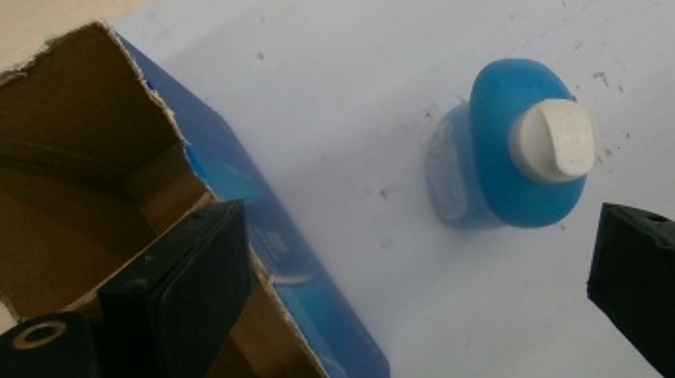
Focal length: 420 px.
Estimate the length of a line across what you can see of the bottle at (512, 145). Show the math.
Real size ≈ 7.8 cm
Endpoints: (512, 60), (512, 224)
Size in the image = 224 - 60 = 164 px
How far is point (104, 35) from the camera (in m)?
0.191
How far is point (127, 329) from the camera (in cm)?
6.2
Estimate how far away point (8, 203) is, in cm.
20.7
